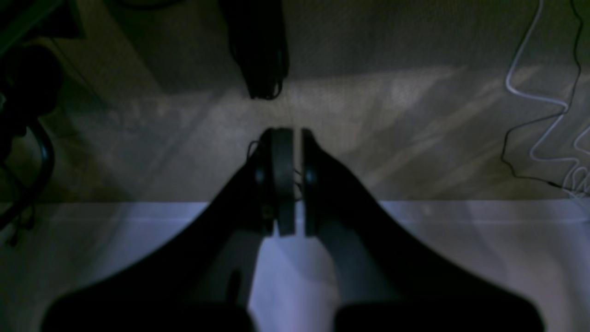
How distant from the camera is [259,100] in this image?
73.1 cm

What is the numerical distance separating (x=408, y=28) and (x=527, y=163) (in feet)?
2.333

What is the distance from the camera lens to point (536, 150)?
822mm

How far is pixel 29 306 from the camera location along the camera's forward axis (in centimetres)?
103.9

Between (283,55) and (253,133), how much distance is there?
0.322 m

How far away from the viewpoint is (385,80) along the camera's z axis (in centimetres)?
65.5

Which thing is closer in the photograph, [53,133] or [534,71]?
[534,71]

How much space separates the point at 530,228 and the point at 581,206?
9.73 inches

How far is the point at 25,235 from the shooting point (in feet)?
3.967

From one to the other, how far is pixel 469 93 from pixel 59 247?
1.748 meters

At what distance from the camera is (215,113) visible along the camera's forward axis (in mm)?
780

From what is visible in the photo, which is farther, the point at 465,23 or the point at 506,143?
the point at 506,143

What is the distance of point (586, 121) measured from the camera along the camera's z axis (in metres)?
0.713

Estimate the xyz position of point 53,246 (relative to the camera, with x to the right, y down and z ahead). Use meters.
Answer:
(-1.140, 0.377, 1.173)

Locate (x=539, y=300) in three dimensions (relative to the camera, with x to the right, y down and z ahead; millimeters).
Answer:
(868, 479, 883)

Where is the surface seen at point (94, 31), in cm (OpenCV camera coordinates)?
(-48.1, -32.4, 59.8)

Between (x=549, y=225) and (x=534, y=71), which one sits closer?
(x=534, y=71)

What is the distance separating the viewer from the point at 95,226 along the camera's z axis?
3.975ft

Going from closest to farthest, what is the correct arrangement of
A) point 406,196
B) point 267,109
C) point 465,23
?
point 465,23
point 267,109
point 406,196

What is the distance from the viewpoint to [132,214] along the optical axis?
48.55 inches

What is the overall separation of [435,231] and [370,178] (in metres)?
0.361

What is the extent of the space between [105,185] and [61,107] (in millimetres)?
474

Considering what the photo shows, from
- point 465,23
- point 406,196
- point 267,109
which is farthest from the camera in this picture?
point 406,196
